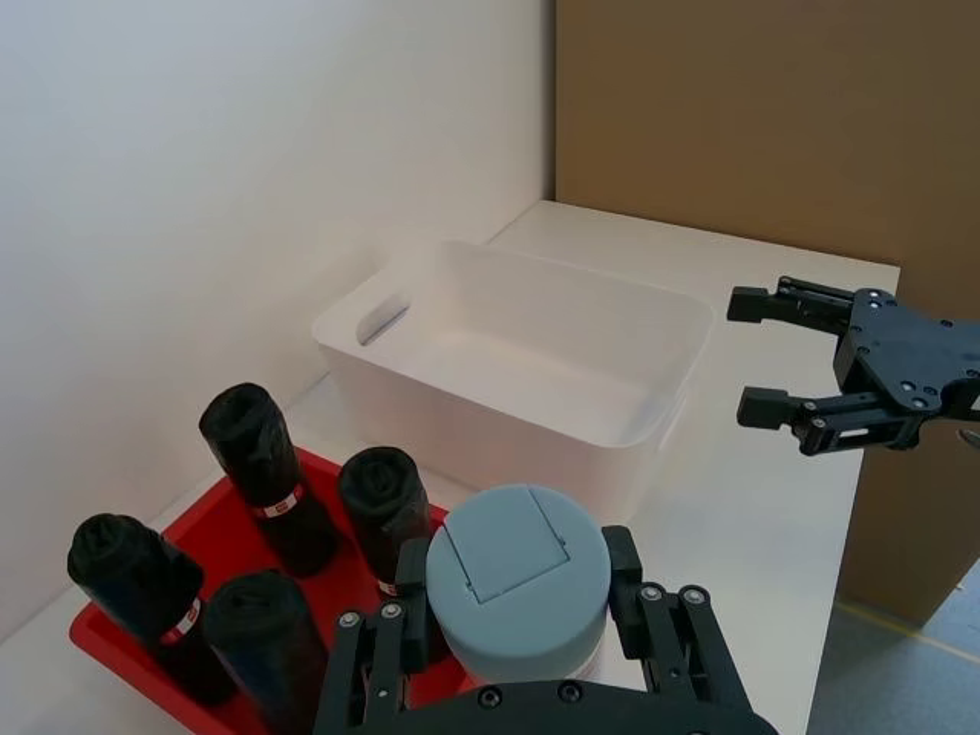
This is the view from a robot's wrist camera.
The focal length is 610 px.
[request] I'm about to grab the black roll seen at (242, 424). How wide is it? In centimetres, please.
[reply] About 3.8 cm.
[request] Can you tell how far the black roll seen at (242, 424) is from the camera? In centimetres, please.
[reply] I'd say 35.1 cm.
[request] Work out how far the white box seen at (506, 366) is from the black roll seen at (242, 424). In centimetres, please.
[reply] About 31.7 cm, straight-line.
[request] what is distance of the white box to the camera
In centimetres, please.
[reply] About 62.4 cm from the camera.
